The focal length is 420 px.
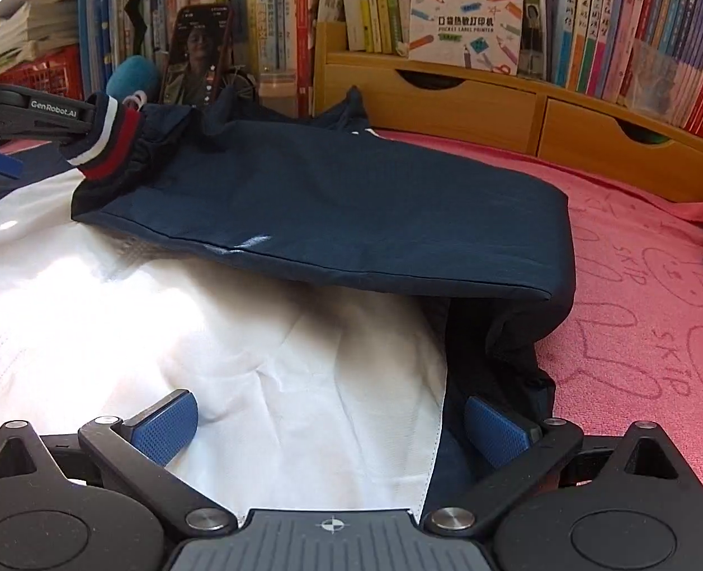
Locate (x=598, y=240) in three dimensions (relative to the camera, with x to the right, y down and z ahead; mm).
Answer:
(193, -36, 286)

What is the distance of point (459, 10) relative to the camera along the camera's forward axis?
34.7 cm

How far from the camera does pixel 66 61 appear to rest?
44.5cm

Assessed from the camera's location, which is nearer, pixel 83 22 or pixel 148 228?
pixel 148 228

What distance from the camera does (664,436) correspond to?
0.233 feet

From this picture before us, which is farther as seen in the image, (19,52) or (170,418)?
(19,52)

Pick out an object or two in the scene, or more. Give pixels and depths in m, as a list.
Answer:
- white box (466, 27): 0.355 m

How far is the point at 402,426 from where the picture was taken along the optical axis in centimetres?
13.9

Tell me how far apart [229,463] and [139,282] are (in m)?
0.120

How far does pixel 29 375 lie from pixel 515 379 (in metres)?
0.206

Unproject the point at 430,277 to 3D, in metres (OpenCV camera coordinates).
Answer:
(0.027, -0.003, 0.143)

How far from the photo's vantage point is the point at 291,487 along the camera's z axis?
120 millimetres

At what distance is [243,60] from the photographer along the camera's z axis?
1.577 ft

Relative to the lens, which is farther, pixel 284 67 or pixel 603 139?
pixel 284 67

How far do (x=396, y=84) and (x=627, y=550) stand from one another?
0.447 m

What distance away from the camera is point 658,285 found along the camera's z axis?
242mm

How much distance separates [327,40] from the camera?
414 millimetres

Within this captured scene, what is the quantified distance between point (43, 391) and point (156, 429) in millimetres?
84
